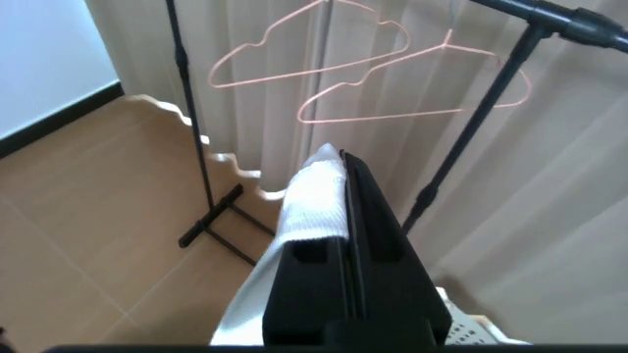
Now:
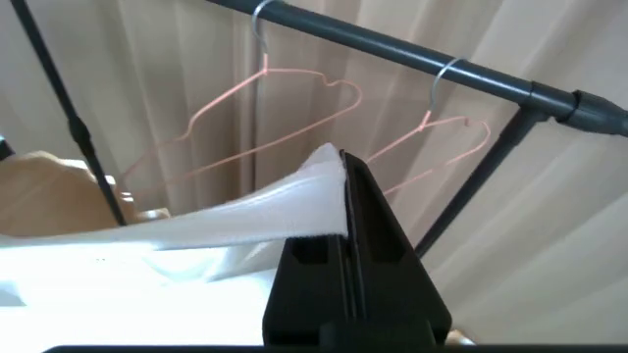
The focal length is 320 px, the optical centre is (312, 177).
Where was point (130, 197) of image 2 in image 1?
[207, 139]
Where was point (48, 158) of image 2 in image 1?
[149, 101]
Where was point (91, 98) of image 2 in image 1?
[189, 46]
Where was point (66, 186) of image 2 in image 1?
[158, 126]
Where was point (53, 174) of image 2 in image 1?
[150, 115]
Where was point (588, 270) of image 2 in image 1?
out of view
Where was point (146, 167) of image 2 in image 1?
[224, 112]
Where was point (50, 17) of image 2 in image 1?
out of view
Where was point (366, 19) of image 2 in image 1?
out of view
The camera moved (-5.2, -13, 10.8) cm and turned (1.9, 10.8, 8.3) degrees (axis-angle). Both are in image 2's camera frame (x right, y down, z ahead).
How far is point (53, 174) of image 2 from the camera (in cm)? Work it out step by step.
Match in image 1: (150, 115)
Lens distortion: small
With the camera's turn undone = (150, 115) rotated by (-1.9, -10.8, -8.3) degrees = (59, 150)
Parallax in y = 150 - 174 = -24 px
Pixels from centre = 150 - 177 = -27 px
Depth = (focal length · move down - pixels from centre · move ahead) / parallax = (320 · (-13) - (-27) · 10.8) / (-24) = (-4160 - (-291.6)) / (-24) = -3868.4 / (-24) = 161.2 cm
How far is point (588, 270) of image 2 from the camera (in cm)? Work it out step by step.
Match in image 1: out of view, so can't triangulate
Depth by eye ≈ 80.7 cm
